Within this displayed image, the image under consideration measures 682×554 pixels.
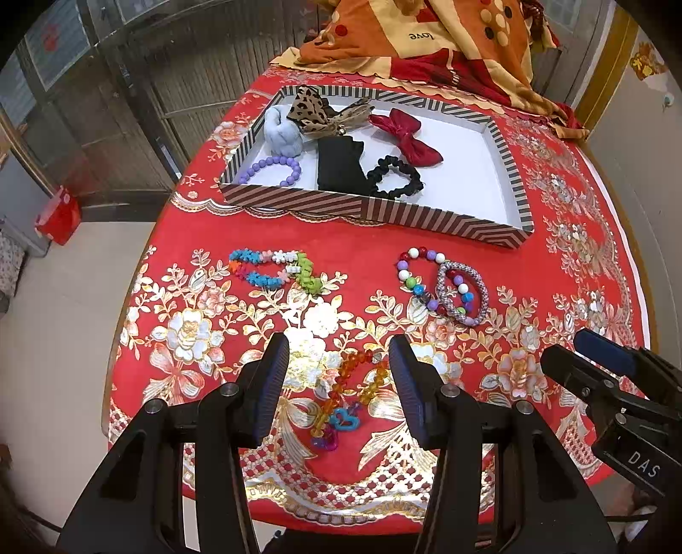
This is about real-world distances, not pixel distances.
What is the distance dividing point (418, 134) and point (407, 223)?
0.17 metres

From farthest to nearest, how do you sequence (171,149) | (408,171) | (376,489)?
1. (171,149)
2. (408,171)
3. (376,489)

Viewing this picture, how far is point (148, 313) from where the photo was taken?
0.21 metres

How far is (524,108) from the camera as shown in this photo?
37.8 cm

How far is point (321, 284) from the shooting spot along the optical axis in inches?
8.62

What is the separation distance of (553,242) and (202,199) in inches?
17.29

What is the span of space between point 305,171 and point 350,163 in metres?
0.06

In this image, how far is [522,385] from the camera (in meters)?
0.19

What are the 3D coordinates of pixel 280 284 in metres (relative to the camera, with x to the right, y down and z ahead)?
(-0.049, 0.005, 0.224)

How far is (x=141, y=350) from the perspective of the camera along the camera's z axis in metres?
0.20

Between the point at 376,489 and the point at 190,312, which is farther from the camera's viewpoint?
the point at 190,312

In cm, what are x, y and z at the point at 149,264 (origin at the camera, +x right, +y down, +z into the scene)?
(-20.0, -1.6, 22.7)

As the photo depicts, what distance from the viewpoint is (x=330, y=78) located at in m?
0.40

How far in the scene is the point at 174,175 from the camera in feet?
3.57

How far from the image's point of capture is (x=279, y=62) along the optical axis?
0.42 meters

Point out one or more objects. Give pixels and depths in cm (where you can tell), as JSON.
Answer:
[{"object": "folded orange blanket", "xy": [426, 38]}, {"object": "black scrunchie", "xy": [394, 177], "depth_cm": 27.9}, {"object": "orange bead bracelet", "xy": [356, 381]}, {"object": "red bow", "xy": [405, 136], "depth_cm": 27.9}, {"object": "red bag", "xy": [59, 215]}, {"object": "purple bead bracelet", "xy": [273, 168]}]

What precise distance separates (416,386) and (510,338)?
186 mm

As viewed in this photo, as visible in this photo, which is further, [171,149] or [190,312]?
[171,149]
